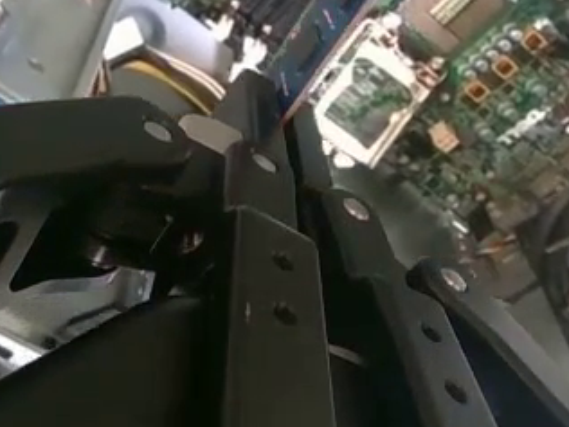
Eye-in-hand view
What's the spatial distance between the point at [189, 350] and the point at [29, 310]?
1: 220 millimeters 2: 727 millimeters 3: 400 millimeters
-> 1
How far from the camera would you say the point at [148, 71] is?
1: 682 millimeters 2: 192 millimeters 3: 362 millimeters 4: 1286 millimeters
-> 3
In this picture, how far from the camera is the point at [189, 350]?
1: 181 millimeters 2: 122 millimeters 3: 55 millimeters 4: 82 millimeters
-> 4
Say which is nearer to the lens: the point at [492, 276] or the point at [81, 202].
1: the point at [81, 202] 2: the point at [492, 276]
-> 1
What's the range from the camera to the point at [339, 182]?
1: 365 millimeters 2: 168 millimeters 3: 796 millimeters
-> 1
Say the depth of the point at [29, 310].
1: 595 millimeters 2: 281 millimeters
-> 2
